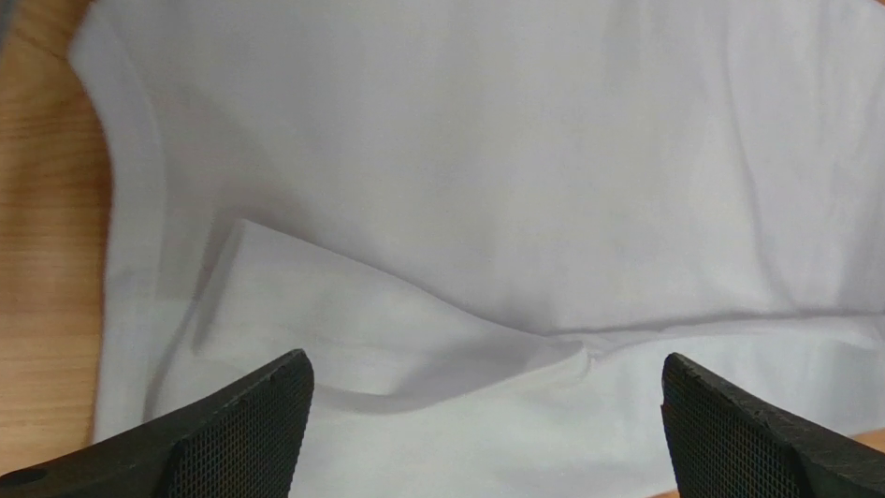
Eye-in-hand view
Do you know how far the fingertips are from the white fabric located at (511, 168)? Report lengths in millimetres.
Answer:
Roughly 137 mm.
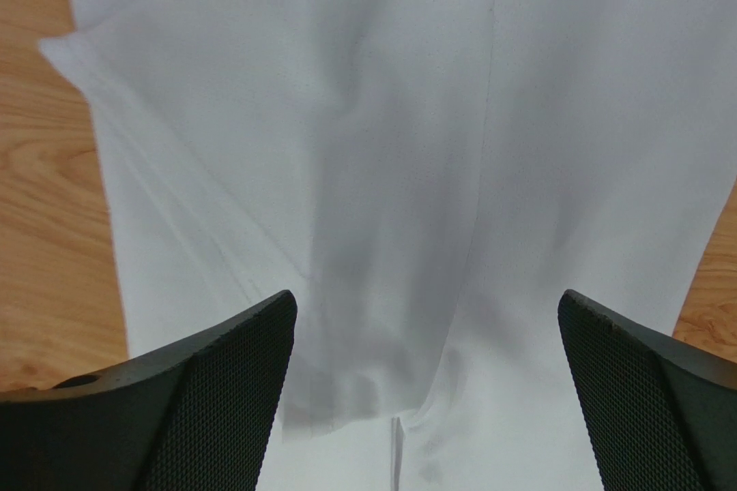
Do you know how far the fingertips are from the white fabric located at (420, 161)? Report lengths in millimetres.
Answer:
Roughly 47 mm.
